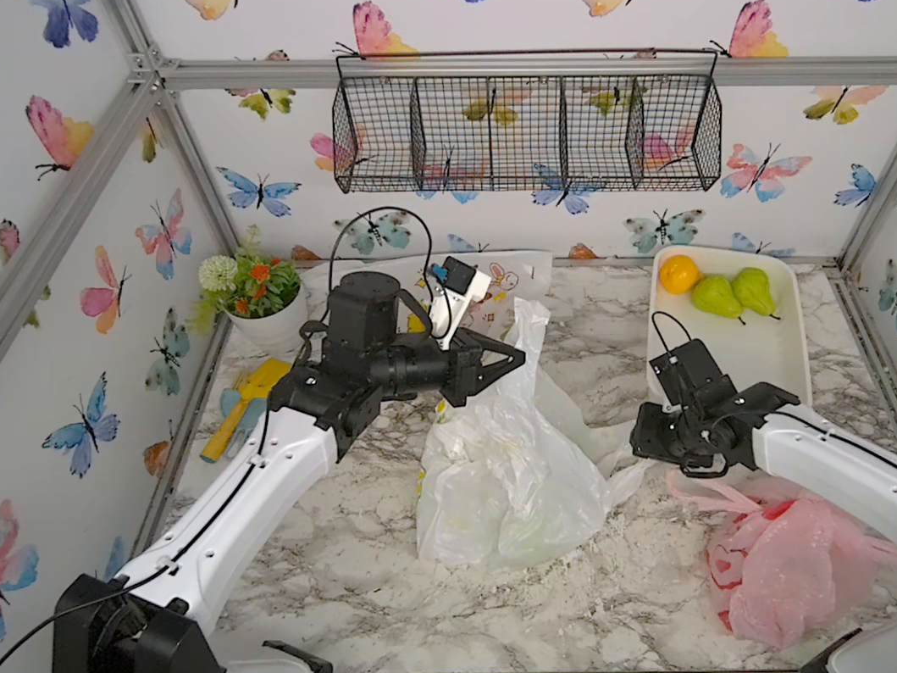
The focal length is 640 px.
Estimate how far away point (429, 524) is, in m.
0.853
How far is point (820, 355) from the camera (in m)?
1.096
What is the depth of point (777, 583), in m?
0.731
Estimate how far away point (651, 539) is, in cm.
89.7
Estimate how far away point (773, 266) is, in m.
1.145
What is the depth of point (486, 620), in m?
0.828
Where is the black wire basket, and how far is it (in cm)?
(603, 119), 99.9 cm
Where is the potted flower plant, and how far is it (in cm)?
(257, 292), 98.5 cm
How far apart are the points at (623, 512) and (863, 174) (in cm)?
73.0
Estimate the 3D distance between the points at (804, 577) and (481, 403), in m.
0.418
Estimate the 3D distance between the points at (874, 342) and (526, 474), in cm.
76.4
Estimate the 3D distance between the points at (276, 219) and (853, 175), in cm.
104.3
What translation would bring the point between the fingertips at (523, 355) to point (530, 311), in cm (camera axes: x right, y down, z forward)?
0.9, -5.1, 3.7
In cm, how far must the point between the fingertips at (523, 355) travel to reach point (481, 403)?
8.2
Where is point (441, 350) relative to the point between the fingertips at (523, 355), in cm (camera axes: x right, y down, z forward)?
-8.7, -0.8, -6.4
